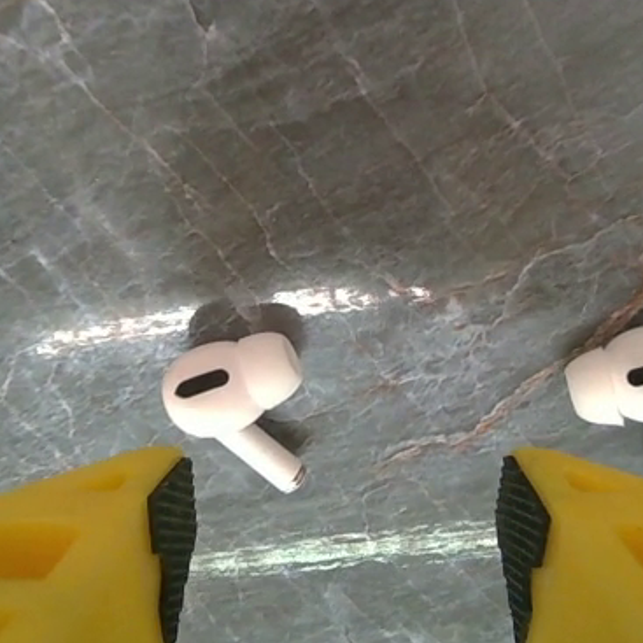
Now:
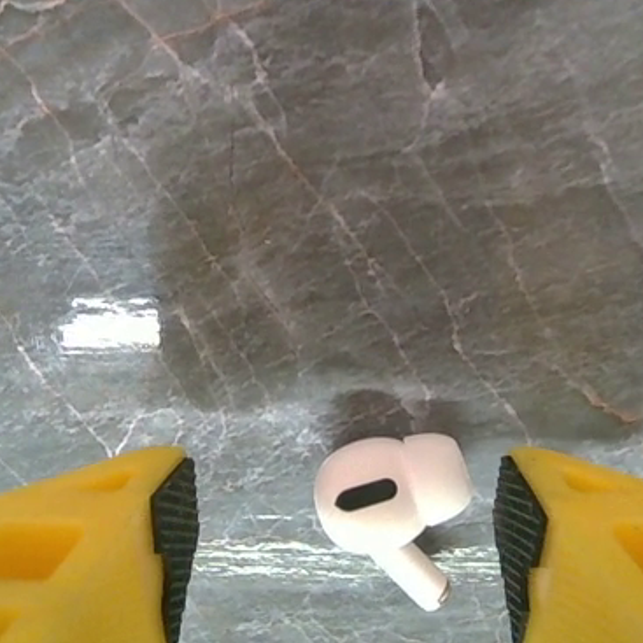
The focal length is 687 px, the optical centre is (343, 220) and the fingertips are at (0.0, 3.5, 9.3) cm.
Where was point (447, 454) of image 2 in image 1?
[279, 349]
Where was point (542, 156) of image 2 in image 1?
[307, 78]
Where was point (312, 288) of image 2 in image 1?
[142, 216]
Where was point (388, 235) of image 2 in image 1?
[195, 161]
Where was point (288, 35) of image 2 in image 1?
[81, 0]
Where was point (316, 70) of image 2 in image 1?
[109, 27]
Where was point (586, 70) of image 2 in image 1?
[326, 1]
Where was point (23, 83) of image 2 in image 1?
out of view
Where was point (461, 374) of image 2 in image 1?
[281, 277]
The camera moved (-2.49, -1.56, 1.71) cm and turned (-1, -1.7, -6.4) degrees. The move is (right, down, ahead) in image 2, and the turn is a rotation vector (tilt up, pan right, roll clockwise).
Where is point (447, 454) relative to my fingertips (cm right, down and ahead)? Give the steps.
In image 1: (279, 349)
Lens distortion: small
Without the rotation = (279, 349) rotated by (1, 1.7, 6.4) degrees = (286, 330)
Parallax in x = 286 - 447 = -161 px
Pixels from centre = 286 - 343 = -57 px
Depth = (focal length * move right - pixels from centre * move ahead) / parallax = (687 * (-2.49) - (-57) * 1.71) / (-161) = (-1710.63 - (-97.47)) / (-161) = -1613.16 / (-161) = 10.0 cm
Right of the camera = (x - centre x) * depth / focal length = (447 - 343) * 10.0 / 687 = 1.5 cm
Down from the camera = (y - centre y) * depth / focal length = (454 - 220) * 10.0 / 687 = 3.4 cm
From the fingertips = (right, down, depth) - fingertips = (1.5, 3.4, 10.0) - (0.0, 3.5, 9.3) = (1.5, -0.1, 0.7) cm
Would the fingertips close on that exact spot? maybe
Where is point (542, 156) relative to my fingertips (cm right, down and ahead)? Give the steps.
In image 1: (307, 78)
Lens distortion: small
Without the rotation = (307, 78) rotated by (1, 1.7, 6.4) degrees = (344, 64)
Parallax in x = 344 - 542 = -198 px
Pixels from centre = 344 - 343 = 1 px
Depth = (focal length * move right - pixels from centre * move ahead) / parallax = (687 * (-2.49) - 1 * 1.71) / (-198) = (-1710.63 - 1.71) / (-198) = -1712.34 / (-198) = 8.6 cm
Right of the camera = (x - centre x) * depth / focal length = (542 - 343) * 8.6 / 687 = 2.5 cm
Down from the camera = (y - centre y) * depth / focal length = (156 - 220) * 8.6 / 687 = -0.8 cm
From the fingertips = (right, down, depth) - fingertips = (2.5, -0.8, 8.6) - (0.0, 3.5, 9.3) = (2.5, -4.3, -0.7) cm
Would the fingertips close on that exact spot? no
